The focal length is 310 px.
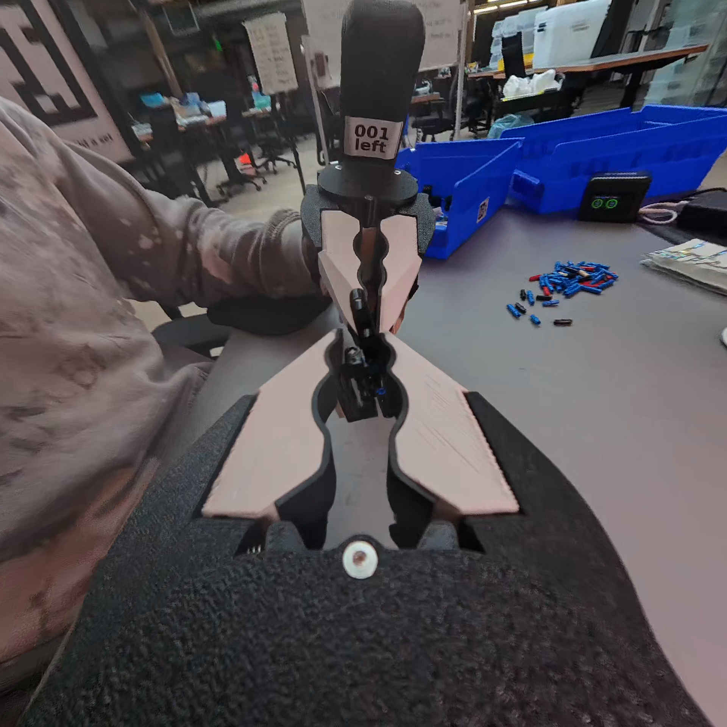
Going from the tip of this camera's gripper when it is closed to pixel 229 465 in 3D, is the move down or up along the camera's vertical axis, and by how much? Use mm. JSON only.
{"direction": "down", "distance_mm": 39}

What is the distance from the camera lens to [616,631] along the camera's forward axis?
0.05 meters

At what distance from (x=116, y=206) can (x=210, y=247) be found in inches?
3.65

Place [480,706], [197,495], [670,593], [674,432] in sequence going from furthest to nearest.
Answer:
1. [674,432]
2. [670,593]
3. [197,495]
4. [480,706]

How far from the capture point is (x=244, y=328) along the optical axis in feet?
1.26

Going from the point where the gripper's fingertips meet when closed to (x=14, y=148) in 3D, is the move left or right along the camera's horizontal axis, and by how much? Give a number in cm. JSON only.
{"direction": "left", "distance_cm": 28.7}

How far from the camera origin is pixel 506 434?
0.266 ft

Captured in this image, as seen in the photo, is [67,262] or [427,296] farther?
[427,296]

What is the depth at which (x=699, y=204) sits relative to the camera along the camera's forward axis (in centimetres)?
41.2

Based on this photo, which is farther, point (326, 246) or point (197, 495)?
point (326, 246)

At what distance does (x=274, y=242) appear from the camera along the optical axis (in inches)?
13.38

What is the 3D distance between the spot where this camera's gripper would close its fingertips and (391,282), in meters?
0.04

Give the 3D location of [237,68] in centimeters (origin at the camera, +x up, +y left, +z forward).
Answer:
(478.9, 204.6, 495.6)

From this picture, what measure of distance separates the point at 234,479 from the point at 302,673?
39mm

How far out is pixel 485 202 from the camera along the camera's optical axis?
0.50 meters

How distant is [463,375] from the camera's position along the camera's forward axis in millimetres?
281

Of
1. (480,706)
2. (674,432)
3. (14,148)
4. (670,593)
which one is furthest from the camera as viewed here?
(14,148)

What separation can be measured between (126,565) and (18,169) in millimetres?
366

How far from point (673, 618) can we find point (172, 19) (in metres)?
7.77

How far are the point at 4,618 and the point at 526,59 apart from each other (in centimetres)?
554.5

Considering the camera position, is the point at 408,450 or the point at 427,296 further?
the point at 427,296

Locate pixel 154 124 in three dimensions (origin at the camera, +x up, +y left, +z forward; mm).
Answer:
(2092, 1833, 2672)

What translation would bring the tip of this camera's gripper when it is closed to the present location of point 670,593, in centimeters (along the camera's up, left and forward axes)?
(-13.1, -15.5, 0.1)

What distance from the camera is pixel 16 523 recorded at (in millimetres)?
178

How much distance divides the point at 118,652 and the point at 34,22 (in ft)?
2.77

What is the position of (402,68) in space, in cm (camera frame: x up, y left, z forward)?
(16.8, -2.2, 17.4)

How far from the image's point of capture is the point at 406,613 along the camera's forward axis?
0.149 ft
